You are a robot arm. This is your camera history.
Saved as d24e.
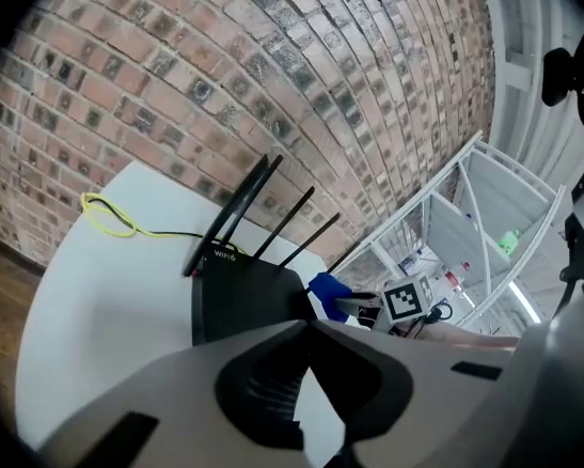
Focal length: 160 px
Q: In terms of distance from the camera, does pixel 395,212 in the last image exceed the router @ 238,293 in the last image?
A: Yes.
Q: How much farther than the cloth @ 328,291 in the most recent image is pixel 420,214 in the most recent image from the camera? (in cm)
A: 59.7
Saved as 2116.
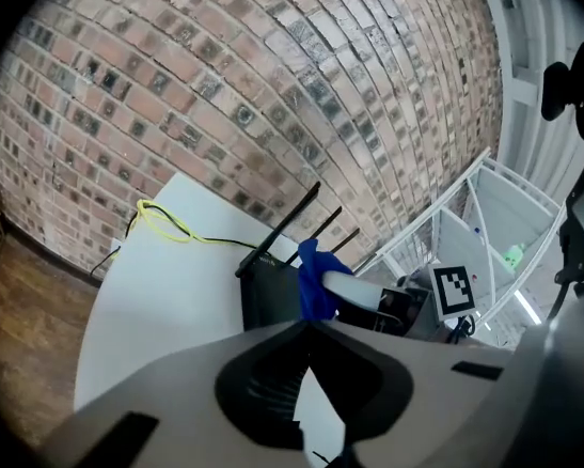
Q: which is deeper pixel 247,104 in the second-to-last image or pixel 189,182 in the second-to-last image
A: pixel 189,182 in the second-to-last image
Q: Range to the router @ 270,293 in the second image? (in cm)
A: 27.7
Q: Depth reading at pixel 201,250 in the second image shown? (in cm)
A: 28.4
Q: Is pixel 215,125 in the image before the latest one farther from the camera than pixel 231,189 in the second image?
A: No.
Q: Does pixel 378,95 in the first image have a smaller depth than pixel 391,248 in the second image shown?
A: Yes.
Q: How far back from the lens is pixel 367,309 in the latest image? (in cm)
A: 15.6
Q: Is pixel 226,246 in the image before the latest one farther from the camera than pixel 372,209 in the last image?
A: No.
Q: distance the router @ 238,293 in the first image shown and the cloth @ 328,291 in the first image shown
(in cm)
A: 20.4
